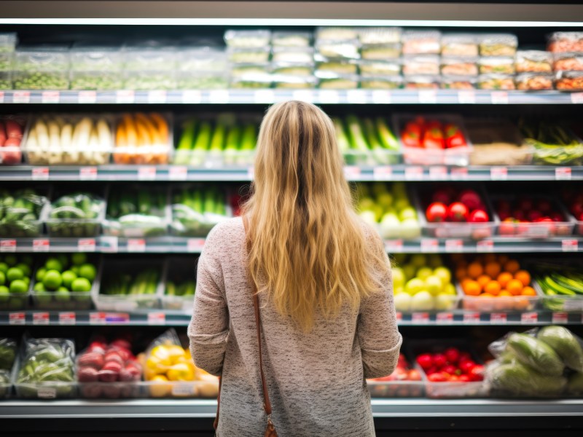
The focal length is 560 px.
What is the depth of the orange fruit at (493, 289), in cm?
307.4
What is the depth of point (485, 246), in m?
2.996
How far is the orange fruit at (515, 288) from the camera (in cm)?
307.8
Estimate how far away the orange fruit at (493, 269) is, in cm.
320.9
